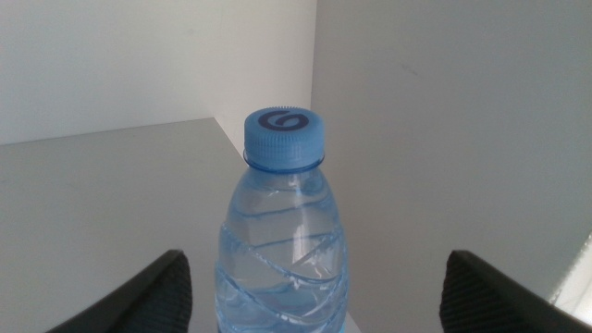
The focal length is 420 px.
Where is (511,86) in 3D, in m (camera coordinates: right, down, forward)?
(0.173, -0.064, 0.338)

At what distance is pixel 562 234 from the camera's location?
0.324 meters

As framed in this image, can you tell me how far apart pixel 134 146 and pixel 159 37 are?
131 millimetres

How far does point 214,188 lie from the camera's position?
16.56 inches

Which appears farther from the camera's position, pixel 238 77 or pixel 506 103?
pixel 238 77

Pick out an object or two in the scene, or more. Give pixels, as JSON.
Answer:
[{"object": "clear water bottle", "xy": [281, 230]}]

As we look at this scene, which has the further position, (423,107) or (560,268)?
(423,107)

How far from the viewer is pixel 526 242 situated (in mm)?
354

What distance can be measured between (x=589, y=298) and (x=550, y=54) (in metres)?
0.223

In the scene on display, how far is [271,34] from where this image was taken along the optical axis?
21.71 inches

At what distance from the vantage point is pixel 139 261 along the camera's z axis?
0.322 metres

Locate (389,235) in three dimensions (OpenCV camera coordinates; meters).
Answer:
(0.115, 0.085, 0.516)

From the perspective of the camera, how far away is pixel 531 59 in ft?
1.042

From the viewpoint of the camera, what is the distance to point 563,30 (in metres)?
0.291

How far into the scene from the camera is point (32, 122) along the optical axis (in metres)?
0.480

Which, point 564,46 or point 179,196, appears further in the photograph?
point 179,196

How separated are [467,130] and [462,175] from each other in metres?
0.044

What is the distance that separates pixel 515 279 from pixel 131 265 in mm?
322
